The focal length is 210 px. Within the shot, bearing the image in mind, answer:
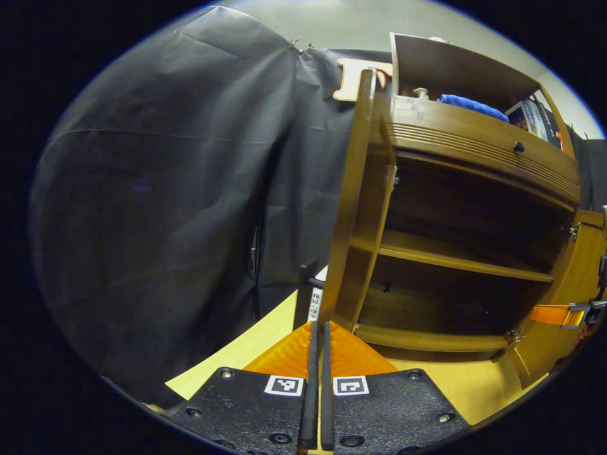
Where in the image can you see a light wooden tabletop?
[463, 385]

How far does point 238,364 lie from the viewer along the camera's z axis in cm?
37.6

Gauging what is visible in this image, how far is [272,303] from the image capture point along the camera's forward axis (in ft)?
2.62

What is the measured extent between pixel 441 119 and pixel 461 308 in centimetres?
77.4

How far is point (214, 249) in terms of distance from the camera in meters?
0.54

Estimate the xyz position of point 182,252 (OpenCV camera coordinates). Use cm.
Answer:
(-31.6, 7.1, 45.4)

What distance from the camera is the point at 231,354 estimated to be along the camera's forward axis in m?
0.41

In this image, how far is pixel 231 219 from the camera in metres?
0.56

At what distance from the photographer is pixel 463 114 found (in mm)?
245

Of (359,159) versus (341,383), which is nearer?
(341,383)

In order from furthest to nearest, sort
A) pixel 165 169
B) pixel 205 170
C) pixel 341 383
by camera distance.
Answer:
pixel 205 170 > pixel 165 169 > pixel 341 383

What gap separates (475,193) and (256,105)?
31.12 inches

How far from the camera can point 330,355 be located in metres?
0.09

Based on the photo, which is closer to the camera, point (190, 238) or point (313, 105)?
point (190, 238)

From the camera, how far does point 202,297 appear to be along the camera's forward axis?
53.2 centimetres

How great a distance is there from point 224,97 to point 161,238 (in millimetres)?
443

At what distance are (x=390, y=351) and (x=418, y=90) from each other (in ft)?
3.29

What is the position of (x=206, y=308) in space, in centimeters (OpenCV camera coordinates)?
(-32.4, 29.2, 55.7)

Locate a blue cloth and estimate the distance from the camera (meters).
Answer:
[467, 105], 0.255 meters
